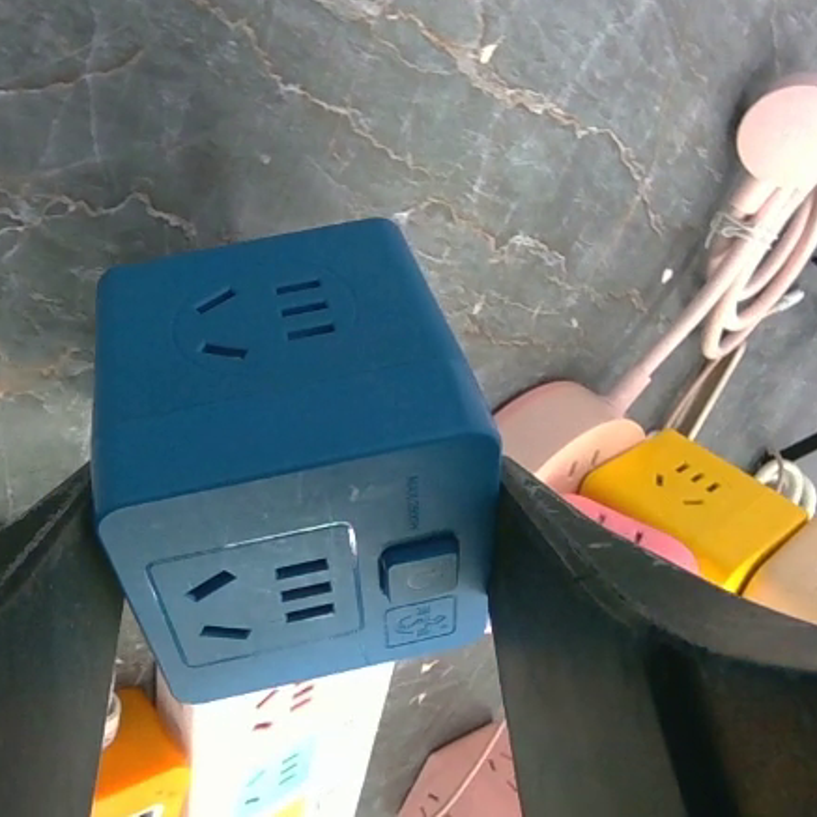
Dragging both straight at the camera, does the white power strip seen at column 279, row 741 reach it after the blue cube plug?
yes
For which would a laser rangefinder at the camera measure a shorter light flight time: the white power strip or the blue cube plug?
the blue cube plug
If you stood in front of the camera looking at it, would the white power strip be on your right?
yes
